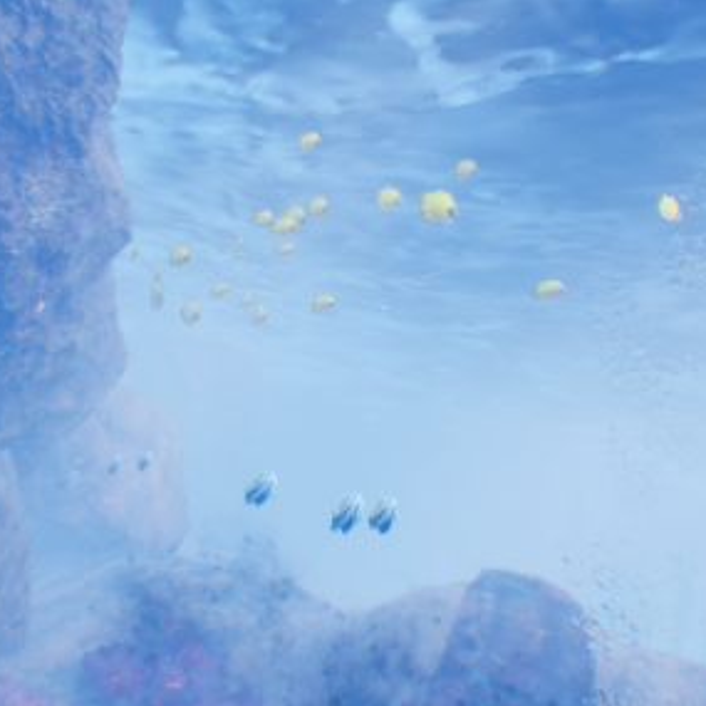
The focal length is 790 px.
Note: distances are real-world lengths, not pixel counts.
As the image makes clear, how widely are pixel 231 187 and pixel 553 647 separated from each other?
1729 cm

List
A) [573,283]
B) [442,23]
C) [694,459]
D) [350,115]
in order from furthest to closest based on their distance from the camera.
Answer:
[694,459] > [573,283] > [350,115] > [442,23]

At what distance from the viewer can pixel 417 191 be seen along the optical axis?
21.5 meters

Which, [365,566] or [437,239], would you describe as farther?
[365,566]

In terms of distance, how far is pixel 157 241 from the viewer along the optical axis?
109 ft

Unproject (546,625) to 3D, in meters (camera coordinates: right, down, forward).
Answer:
(2.69, 3.76, 11.77)

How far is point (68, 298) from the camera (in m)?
15.1

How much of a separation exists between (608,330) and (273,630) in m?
18.9

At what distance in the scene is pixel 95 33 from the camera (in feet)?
41.9

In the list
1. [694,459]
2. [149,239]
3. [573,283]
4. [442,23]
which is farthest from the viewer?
[694,459]

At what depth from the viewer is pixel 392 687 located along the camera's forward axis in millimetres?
14004

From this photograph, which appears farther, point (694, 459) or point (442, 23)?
point (694, 459)

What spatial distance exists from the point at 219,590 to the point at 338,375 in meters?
40.2

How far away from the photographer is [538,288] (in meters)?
15.6

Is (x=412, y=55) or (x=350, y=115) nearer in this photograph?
(x=412, y=55)

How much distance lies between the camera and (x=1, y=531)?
46.0 feet

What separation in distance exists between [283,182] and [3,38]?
1174cm

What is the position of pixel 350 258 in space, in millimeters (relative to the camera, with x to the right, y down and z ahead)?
(-153, -3598, 29067)

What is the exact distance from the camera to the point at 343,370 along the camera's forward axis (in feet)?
182

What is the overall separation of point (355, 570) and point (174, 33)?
1782 inches

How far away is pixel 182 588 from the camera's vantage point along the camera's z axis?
1800 centimetres

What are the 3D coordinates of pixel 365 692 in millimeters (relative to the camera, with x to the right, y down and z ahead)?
(165, 5622, 14052)

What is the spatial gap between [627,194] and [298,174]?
8870mm
